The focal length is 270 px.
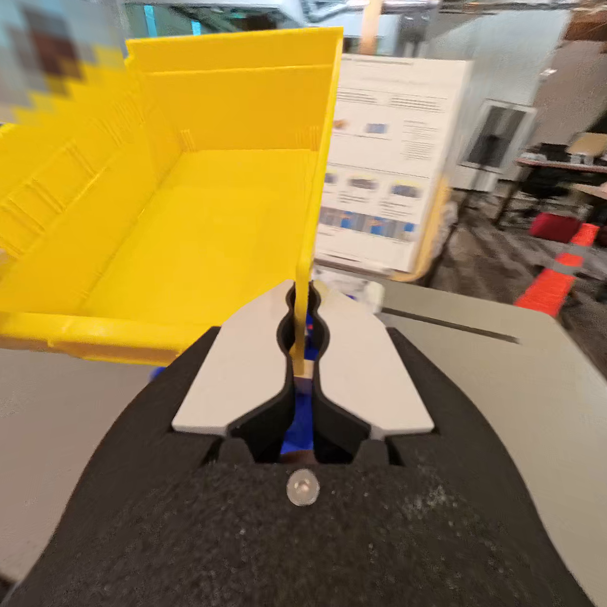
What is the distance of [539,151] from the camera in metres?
3.467

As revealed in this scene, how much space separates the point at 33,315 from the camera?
0.145m

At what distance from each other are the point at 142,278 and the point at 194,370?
0.622ft

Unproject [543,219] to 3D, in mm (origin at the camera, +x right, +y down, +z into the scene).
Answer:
(3158, -1092, 3456)

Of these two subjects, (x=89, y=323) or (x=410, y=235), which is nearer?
(x=89, y=323)

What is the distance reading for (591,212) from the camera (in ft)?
7.067

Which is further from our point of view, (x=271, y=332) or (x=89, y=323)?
(x=89, y=323)

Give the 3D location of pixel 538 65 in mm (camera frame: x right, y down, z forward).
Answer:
(4211, -4246, 4714)

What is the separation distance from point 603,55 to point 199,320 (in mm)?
8371

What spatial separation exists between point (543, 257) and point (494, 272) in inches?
39.74

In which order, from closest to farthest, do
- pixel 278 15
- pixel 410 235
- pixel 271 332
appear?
pixel 271 332 < pixel 410 235 < pixel 278 15

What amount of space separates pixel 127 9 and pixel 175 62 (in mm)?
6998

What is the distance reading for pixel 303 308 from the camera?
116 mm

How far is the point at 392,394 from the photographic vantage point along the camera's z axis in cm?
7.1

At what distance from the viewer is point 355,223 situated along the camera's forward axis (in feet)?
1.860

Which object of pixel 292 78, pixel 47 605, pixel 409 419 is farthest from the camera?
pixel 292 78

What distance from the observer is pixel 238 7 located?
13.624ft

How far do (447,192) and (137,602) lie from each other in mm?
641

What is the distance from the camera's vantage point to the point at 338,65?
0.201 m

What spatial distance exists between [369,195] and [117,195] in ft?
1.500

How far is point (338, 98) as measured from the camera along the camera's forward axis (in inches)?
22.63

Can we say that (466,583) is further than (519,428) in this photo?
No

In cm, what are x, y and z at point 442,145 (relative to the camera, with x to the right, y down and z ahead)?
(27.9, -31.5, 52.9)
